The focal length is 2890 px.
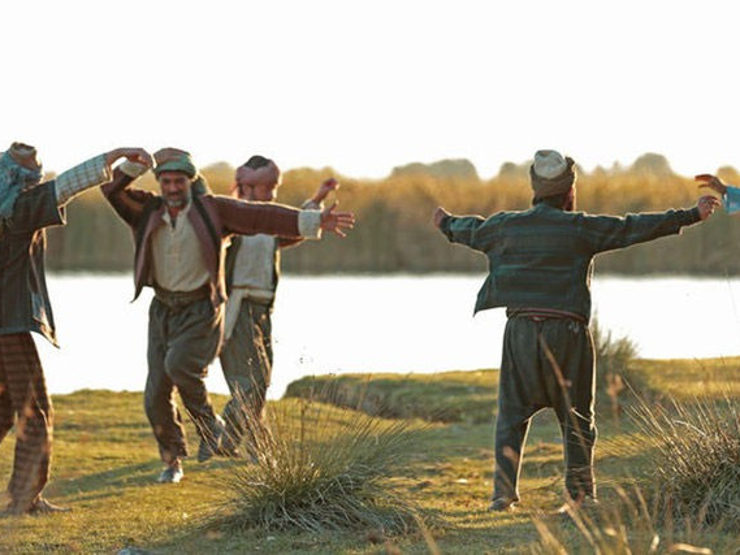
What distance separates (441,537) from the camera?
14986 mm

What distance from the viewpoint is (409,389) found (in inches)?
1194

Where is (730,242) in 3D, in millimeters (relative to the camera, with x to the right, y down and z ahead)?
(6238, -608, 50073)

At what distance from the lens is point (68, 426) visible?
26.0m

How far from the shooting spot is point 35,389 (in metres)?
16.7

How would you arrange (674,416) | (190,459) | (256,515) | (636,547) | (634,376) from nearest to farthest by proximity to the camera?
(636,547), (256,515), (674,416), (190,459), (634,376)

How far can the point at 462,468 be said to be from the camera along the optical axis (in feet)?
71.4

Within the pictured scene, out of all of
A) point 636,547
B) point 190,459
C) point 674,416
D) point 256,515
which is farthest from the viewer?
point 190,459

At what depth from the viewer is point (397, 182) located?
6334 centimetres

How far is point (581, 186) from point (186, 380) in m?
45.4

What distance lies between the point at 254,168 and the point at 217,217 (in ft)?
10.5

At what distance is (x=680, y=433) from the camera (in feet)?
51.4

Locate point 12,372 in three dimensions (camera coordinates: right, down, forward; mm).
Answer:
(-2041, 542, 16492)

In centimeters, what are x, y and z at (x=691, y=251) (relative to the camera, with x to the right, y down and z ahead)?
(603, -49, 5431)

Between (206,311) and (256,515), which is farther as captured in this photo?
(206,311)

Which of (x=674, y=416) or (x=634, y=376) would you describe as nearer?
(x=674, y=416)

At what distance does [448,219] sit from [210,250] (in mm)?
1922

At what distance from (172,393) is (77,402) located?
9.95 metres

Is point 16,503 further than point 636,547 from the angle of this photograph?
Yes

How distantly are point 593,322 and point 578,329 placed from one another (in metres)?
11.0

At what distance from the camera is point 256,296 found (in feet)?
70.4

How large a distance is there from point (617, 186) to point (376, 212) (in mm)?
6491

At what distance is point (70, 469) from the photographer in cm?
2090
